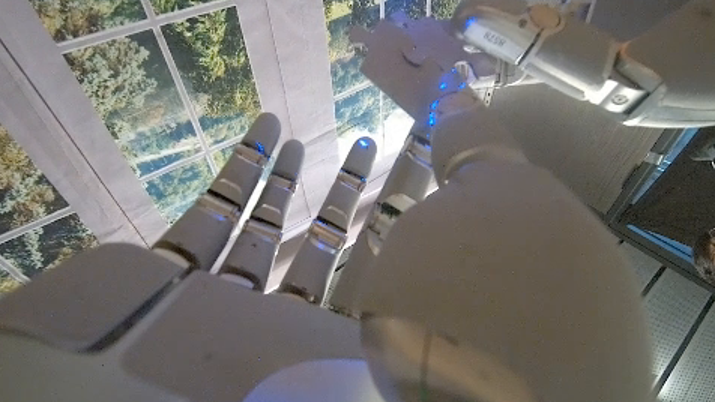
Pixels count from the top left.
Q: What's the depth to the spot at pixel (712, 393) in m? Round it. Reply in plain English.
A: The range from the camera to the spot at pixel (712, 393) is 1.4 meters.
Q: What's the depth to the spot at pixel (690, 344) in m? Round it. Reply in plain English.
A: The range from the camera to the spot at pixel (690, 344) is 1.5 meters.
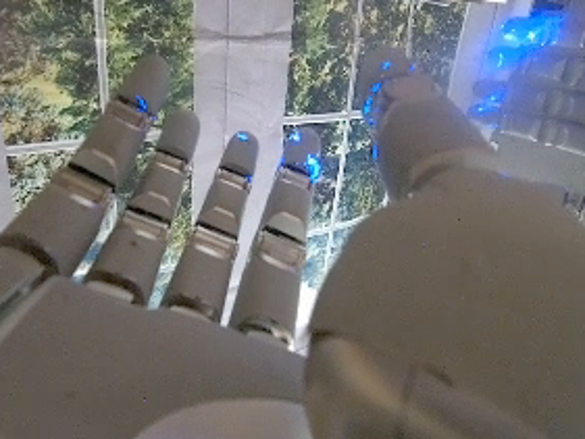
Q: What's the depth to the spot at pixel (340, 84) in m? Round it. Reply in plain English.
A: The range from the camera to the spot at pixel (340, 84) is 0.7 meters.
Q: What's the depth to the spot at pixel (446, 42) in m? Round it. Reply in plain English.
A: The range from the camera to the spot at pixel (446, 42) is 0.8 meters.
